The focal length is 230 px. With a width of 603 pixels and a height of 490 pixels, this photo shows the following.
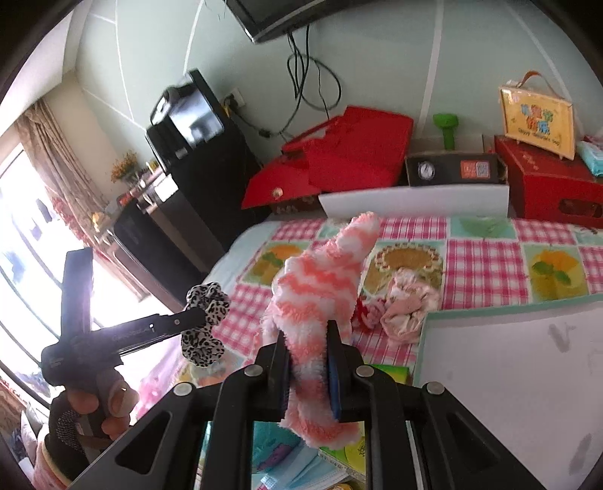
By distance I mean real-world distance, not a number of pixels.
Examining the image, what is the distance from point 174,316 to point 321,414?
0.549 ft

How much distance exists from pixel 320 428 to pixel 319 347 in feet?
0.124

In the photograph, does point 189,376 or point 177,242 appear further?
point 177,242

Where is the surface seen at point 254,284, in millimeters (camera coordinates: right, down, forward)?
(-97, 35, 428)

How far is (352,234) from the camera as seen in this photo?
121 millimetres

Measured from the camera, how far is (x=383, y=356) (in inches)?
9.33

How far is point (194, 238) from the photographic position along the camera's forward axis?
0.887 m

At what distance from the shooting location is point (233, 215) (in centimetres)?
71.5

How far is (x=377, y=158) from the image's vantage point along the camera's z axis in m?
0.391

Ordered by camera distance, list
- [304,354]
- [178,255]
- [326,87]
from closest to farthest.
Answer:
1. [304,354]
2. [326,87]
3. [178,255]

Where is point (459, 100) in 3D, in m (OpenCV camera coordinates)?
(0.403, -0.433, 0.386)

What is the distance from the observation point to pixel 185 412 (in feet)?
0.173

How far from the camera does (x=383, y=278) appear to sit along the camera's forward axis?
0.313m

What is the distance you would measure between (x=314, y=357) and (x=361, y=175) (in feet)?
1.316

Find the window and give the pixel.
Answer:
(23, 241)

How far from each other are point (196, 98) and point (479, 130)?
903 millimetres

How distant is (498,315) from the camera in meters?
0.179

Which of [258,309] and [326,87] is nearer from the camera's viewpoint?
[258,309]
